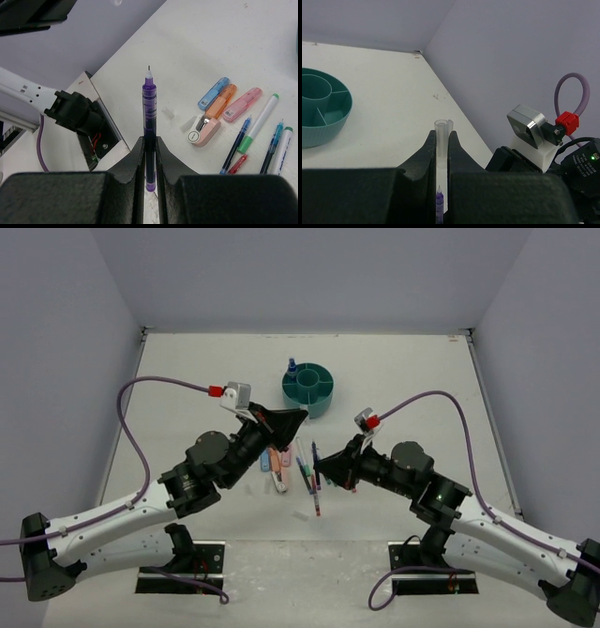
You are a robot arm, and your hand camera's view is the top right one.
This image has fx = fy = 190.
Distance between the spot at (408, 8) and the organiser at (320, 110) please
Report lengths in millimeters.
~529mm
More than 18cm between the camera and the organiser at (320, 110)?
yep
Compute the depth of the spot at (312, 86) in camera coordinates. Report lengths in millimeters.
Roughly 369mm.
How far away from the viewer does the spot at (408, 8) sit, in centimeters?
I'd say 71.2cm.
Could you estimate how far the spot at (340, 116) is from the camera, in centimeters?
Looks like 44.0cm.
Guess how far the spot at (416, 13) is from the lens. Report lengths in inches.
Its depth is about 29.7in.
